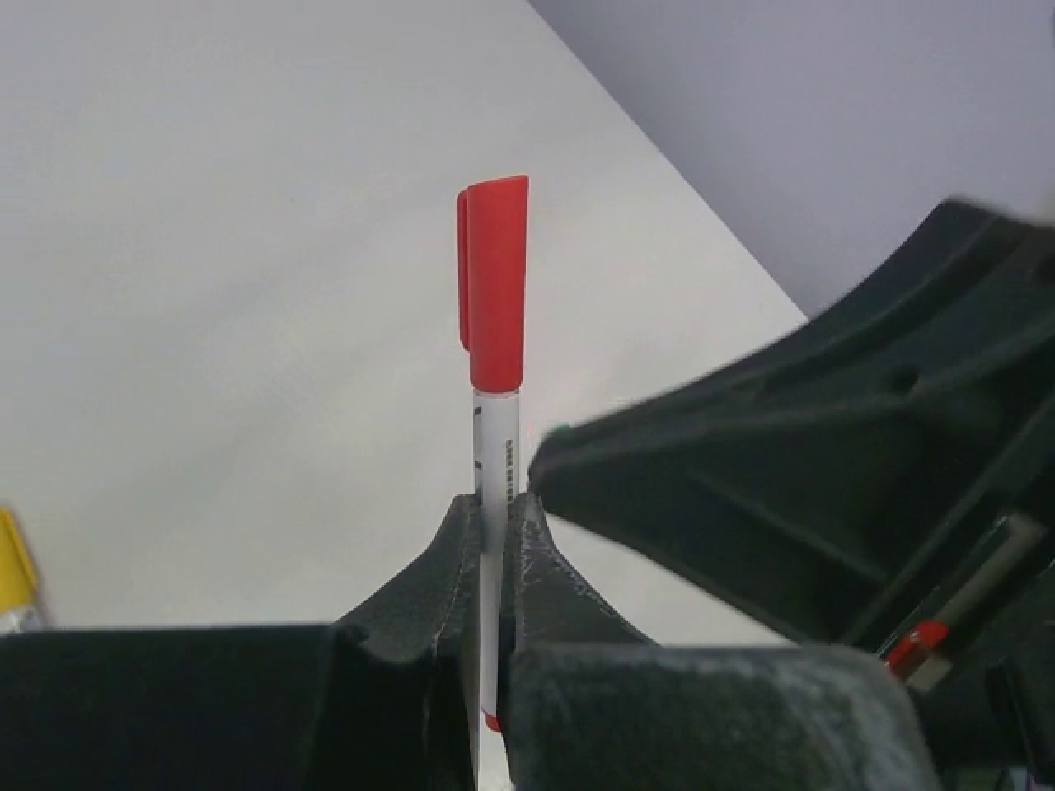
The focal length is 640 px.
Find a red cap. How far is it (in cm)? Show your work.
Location: (492, 206)
Edge pixels: (486, 391), (494, 182)
Size in the image = √((494 − 486)² + (391 − 182)²) = 209 px
Real size ≈ 4.0 cm
Distance = focal length × real size / size in the image = 640 × 4.0 / 209 = 12.2 cm
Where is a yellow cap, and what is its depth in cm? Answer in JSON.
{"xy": [17, 567], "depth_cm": 22.2}
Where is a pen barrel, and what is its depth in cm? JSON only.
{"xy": [497, 411], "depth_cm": 13.3}
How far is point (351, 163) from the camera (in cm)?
38.7
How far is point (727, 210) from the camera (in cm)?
61.2
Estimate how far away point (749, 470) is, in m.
0.14
